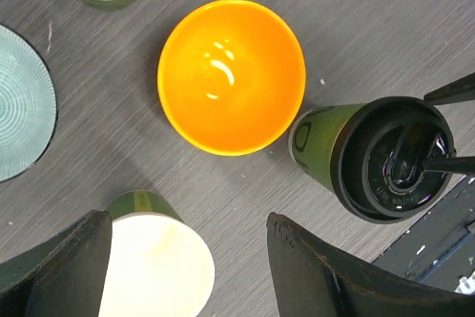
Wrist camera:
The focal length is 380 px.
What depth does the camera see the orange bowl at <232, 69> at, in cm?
The depth is 30.7 centimeters.

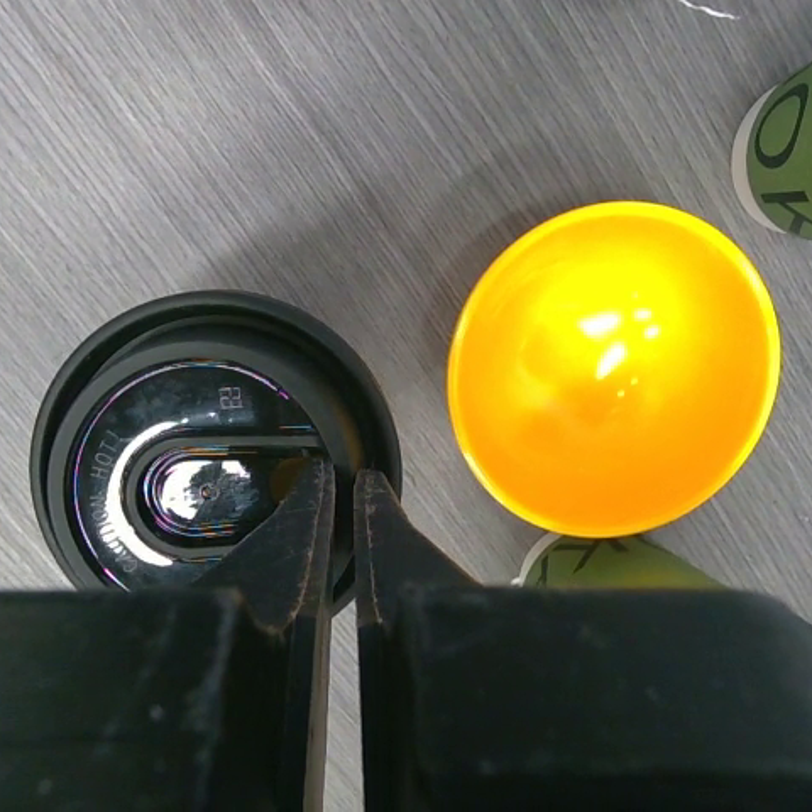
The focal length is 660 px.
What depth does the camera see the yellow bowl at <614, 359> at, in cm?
The depth is 25.2 centimeters.

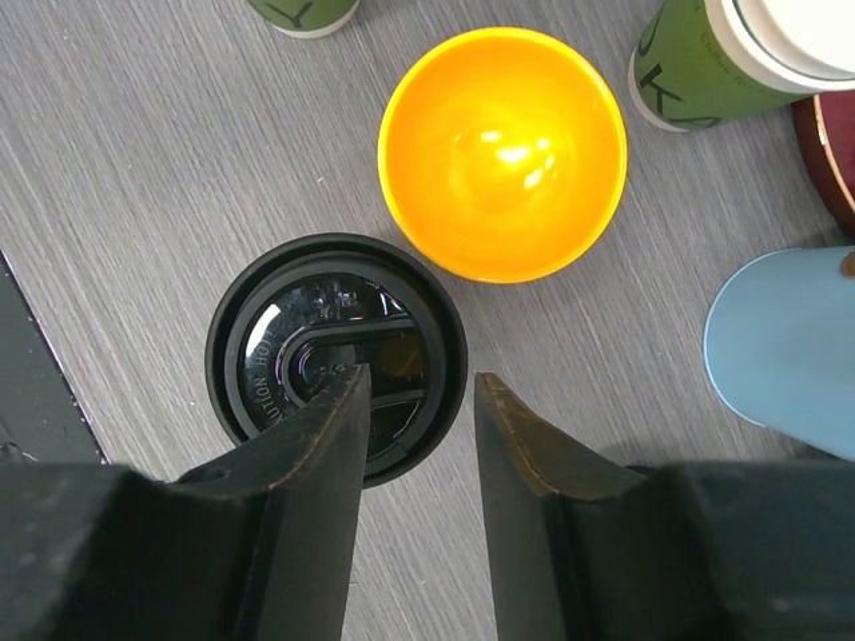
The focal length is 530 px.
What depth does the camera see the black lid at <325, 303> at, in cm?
The depth is 16.0 centimeters.

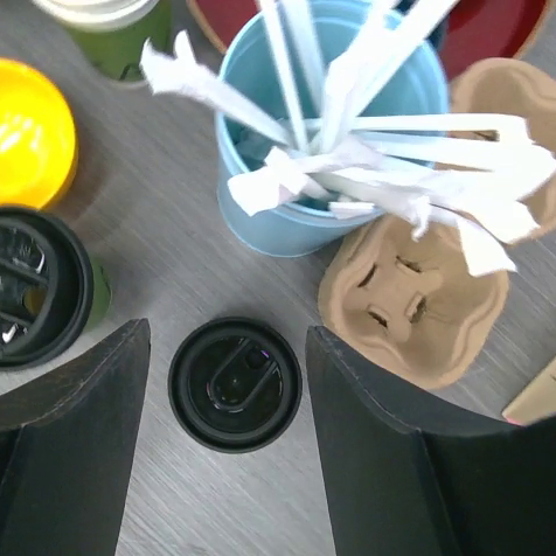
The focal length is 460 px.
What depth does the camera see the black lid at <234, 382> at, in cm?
The depth is 29.5 centimeters.

